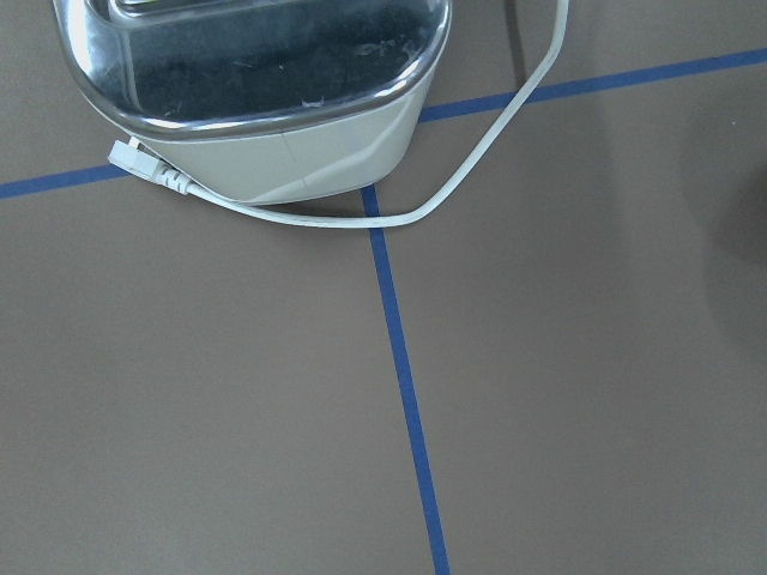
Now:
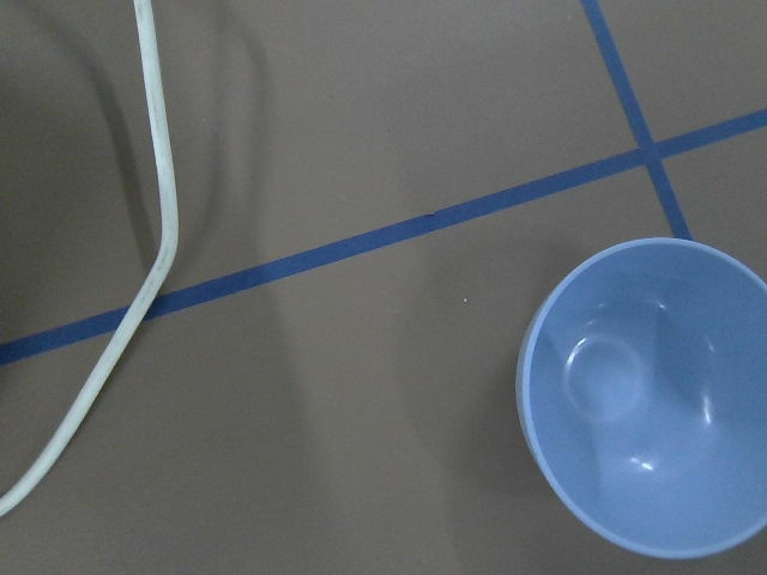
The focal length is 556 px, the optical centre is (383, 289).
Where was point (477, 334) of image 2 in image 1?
[738, 148]
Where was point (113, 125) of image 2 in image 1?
out of view
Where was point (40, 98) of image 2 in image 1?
out of view
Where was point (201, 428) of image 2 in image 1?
[545, 184]
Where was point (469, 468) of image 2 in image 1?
[721, 239]
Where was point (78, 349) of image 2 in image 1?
[468, 119]
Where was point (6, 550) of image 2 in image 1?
[414, 244]
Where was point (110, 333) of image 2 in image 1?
[491, 111]
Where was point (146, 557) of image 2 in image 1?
[503, 262]
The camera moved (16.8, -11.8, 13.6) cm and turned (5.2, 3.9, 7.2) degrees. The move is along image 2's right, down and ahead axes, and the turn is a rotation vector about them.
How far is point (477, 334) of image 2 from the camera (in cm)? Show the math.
In image 1: (738, 148)
Lens distortion: small
Corrected for the turn = (738, 148) rotated by (-5.2, -3.9, -7.2) degrees = (664, 167)
Shift in x = 664 − 477 = 187 px
Pixels from centre = 664 − 383 = 281 px
Depth = (focal length × move right − pixels from centre × move ahead) ÷ shift = (556 × 16.8 − 281 × 13.6) ÷ 187 = (9340.8 − 3821.6) ÷ 187 = 5519.2 ÷ 187 = 29.5 cm
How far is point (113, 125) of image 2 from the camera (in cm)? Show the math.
In image 1: out of view, so can't triangulate
Depth by eye ≈ 28.5 cm
